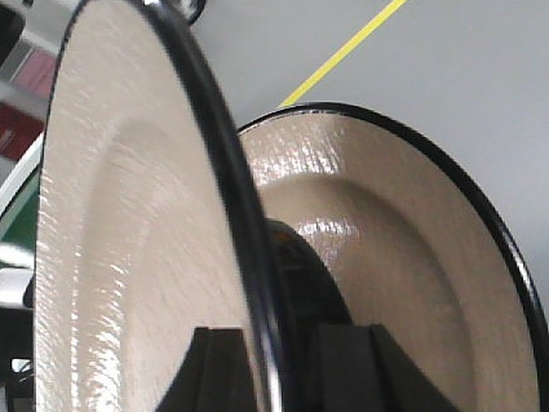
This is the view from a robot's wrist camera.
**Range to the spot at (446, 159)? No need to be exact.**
Roughly 256 mm

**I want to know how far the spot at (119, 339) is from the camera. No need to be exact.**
Roughly 236 mm

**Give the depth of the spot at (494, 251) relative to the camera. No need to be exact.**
Roughly 240 mm

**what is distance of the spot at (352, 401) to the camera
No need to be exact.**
Roughly 91 mm

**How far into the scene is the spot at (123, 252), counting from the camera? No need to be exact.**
Roughly 231 mm

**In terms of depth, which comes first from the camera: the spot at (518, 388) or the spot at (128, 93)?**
The spot at (128, 93)

